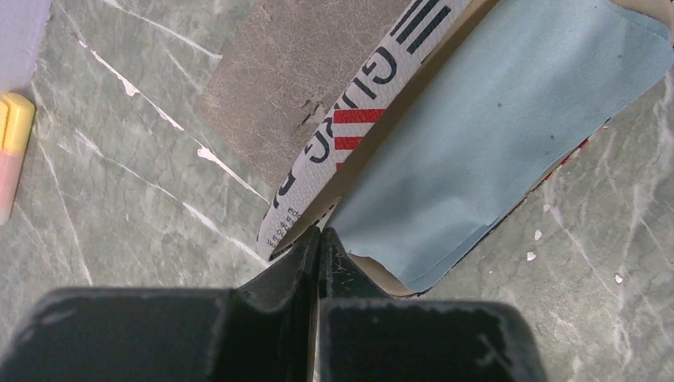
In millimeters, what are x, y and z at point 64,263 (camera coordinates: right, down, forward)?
(-229, 59, 286)

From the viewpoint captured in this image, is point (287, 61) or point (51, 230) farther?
point (51, 230)

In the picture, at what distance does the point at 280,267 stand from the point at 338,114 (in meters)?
0.047

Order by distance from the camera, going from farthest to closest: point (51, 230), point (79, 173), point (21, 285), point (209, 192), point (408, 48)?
point (21, 285), point (51, 230), point (79, 173), point (209, 192), point (408, 48)

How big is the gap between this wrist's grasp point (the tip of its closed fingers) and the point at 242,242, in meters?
0.089

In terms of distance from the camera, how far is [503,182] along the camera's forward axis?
0.477ft

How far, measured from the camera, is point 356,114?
0.099m

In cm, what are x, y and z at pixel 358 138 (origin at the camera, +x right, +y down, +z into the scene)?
(0.7, -1.6, 10.0)

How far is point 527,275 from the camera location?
0.163m

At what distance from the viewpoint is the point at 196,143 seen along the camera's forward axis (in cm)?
21.8

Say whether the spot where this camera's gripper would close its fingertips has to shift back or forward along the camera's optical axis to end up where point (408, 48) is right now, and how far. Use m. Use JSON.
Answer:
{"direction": "back", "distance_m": 0.055}

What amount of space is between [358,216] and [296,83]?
2.60 inches

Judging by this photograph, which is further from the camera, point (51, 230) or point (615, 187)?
point (51, 230)

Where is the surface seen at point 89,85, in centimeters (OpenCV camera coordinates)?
(-17.7, -7.7, 24.3)

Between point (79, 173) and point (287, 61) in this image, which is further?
point (79, 173)

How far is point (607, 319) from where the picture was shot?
15.4 centimetres

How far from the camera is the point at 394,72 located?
94 millimetres

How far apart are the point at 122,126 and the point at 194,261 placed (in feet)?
0.352

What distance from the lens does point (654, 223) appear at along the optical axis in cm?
14.2

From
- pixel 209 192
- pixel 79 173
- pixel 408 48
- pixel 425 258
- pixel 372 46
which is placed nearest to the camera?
pixel 408 48

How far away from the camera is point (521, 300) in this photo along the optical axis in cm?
16.6

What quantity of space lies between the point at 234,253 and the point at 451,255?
0.445ft

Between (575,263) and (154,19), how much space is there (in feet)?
0.891

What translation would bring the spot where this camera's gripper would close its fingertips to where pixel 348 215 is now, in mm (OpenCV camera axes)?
(12, -7, 12)

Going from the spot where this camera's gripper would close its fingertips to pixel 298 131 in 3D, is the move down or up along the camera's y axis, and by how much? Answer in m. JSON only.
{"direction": "up", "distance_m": 0.045}

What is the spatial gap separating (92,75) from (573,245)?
312 millimetres

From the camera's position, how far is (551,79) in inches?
5.22
